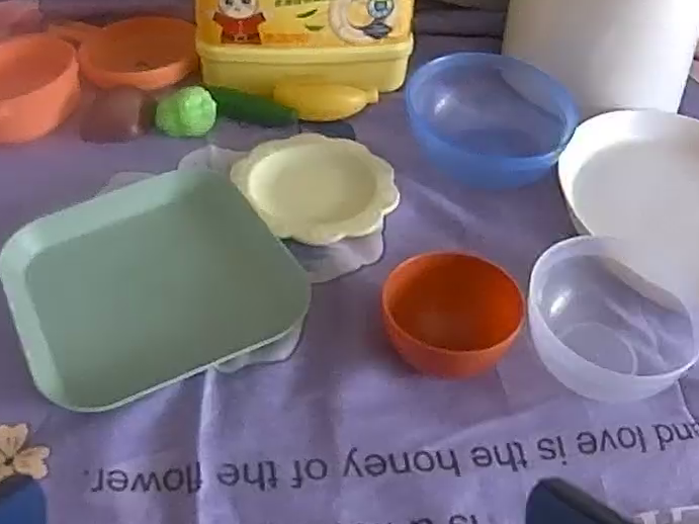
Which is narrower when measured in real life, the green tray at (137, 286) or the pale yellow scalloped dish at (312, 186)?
pale yellow scalloped dish

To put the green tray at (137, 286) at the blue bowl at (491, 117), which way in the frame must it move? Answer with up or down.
up

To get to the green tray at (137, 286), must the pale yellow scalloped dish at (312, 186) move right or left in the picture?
left

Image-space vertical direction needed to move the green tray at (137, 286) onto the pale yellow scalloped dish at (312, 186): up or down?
up

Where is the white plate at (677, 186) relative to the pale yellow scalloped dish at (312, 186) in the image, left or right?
right

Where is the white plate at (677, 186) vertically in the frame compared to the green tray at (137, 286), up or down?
up

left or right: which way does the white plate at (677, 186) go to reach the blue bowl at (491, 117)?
left

